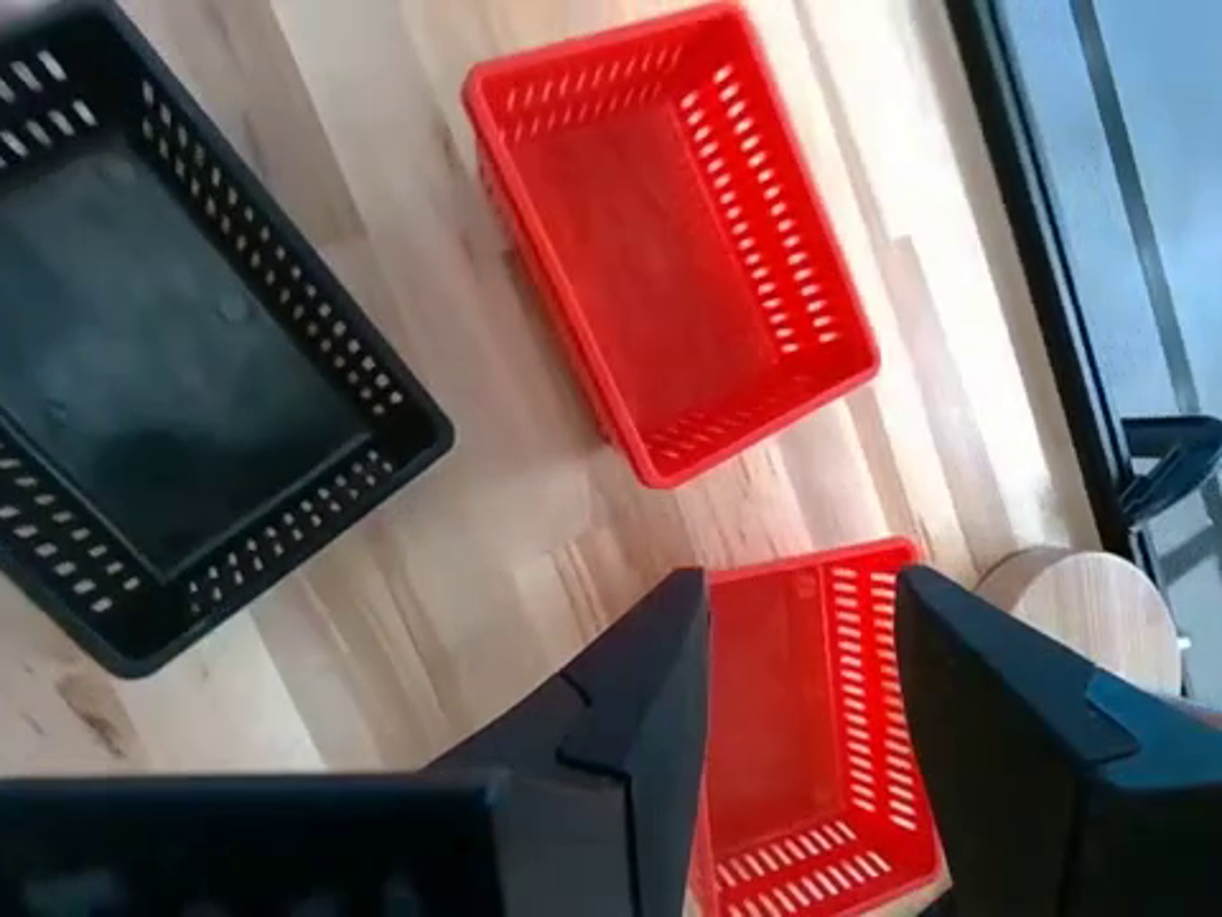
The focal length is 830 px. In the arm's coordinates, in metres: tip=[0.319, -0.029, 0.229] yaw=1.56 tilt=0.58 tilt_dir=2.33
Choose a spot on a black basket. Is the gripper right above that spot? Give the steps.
Black basket: pixel (171, 416)
Going straight down, the gripper lands at: (494, 524)
Error right in the image ≈ -0.108 m
Error up in the image ≈ 0.038 m
Image right, in the arm's axes = (cos(yaw), sin(yaw)) = (cos(1.56), sin(1.56)) = (0.011, 1.000)
Image up, in the arm's axes = (-sin(yaw), cos(yaw)) = (-1.000, 0.011)
Move = error right · image right + error up · image up = -0.108 · (0.011, 1.000) + 0.038 · (-1.000, 0.011) = (-0.039, -0.108) m
Goal = tip + move = (0.319, -0.029) + (-0.039, -0.108) = (0.280, -0.137) m
Length of the move = √((-0.039)² + (-0.108)²) = 0.115 m
Lined up (within 0.02 m)? 0.115 ≥ 0.02, so no
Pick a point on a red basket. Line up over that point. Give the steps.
Red basket: pixel (642, 161)
Going straight down, the gripper lands at: (494, 524)
Error right in the image ≈ 0.058 m
Error up in the image ≈ 0.155 m
Image right, in the arm's axes = (cos(yaw), sin(yaw)) = (cos(1.56), sin(1.56)) = (0.011, 1.000)
Image up, in the arm's axes = (-sin(yaw), cos(yaw)) = (-1.000, 0.011)
Move = error right · image right + error up · image up = 0.058 · (0.011, 1.000) + 0.155 · (-1.000, 0.011) = (-0.154, 0.060) m
Goal = tip + move = (0.319, -0.029) + (-0.154, 0.060) = (0.165, 0.031) m
Length of the move = √((-0.154)² + 0.060²) = 0.165 m
Lined up to begin with (within 0.02 m)? 0.165 ≥ 0.02, so no
